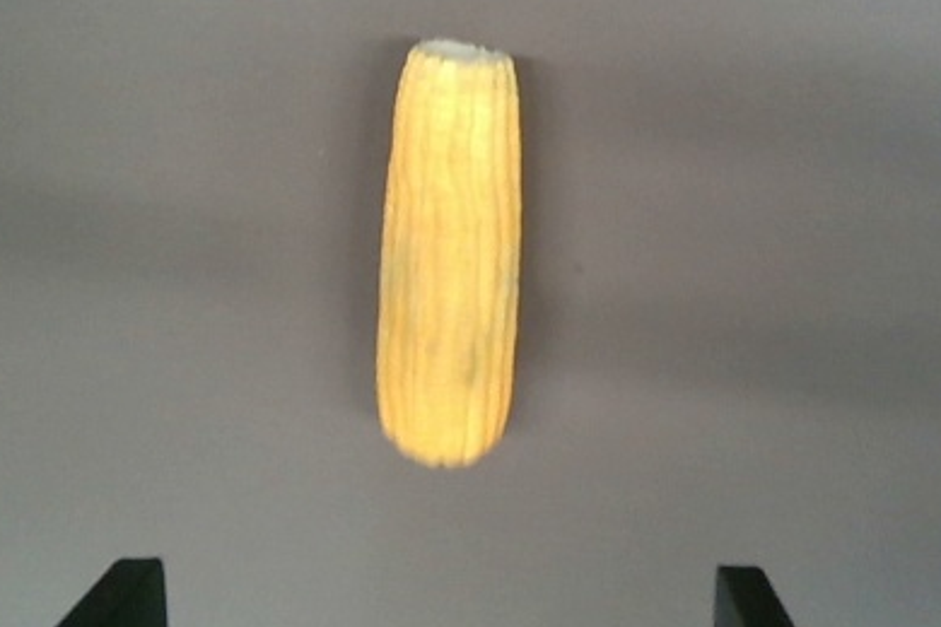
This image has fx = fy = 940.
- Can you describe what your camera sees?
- A single yellow corn cob without its husk lies on a plain grey surface, with the dark tips of my gripper showing at the bottom corners.
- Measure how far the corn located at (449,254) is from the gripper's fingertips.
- Approx. 160 mm.
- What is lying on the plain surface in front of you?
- A yellow ear of corn is lying on the grey surface.
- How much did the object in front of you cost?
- I can't tell from the photo.
